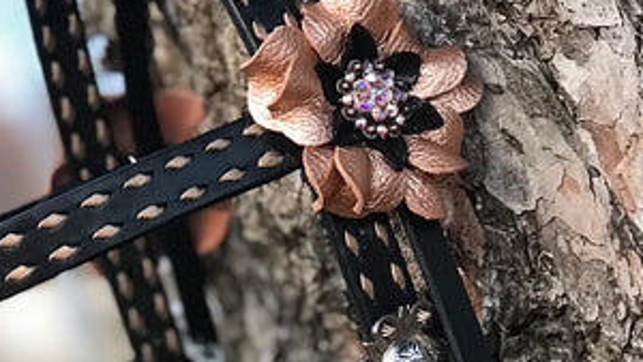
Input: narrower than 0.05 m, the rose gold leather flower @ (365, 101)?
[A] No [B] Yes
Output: A
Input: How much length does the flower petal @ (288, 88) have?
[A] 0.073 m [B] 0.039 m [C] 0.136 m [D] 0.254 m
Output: B
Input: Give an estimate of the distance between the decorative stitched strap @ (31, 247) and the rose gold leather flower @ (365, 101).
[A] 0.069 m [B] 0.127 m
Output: B
